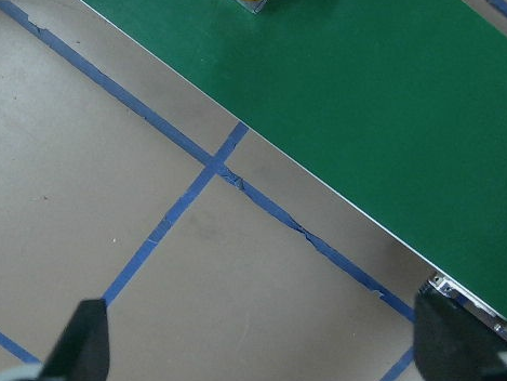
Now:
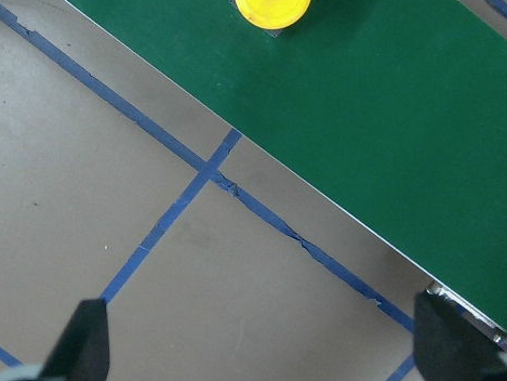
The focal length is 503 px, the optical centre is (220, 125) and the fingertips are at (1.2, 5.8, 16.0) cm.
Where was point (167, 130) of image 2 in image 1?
[174, 125]
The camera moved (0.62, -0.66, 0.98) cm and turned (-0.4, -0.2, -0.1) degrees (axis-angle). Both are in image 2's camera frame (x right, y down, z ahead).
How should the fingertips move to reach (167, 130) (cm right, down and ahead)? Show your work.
In image 1: (174, 125)
Lens distortion: small
With the camera's turn undone = (174, 125) rotated by (0.4, 0.2, 0.1) degrees = (176, 121)
Shift in x = 176 − 167 = 9 px, too small to triangulate
Estimated depth ≈ 40.5 cm
Right of the camera = (x − centre x) × depth / focal length = (167 − 220) × 40.5 / 503 = -4.3 cm
Down from the camera = (y − centre y) × depth / focal length = (130 − 125) × 40.5 / 503 = 0.4 cm
From the fingertips = (right, down, depth) − fingertips = (-4.3, 0.4, 40.5) − (1.2, 5.8, 16.0) = (-5.5, -5.4, 24.5) cm
Between the fingers? no
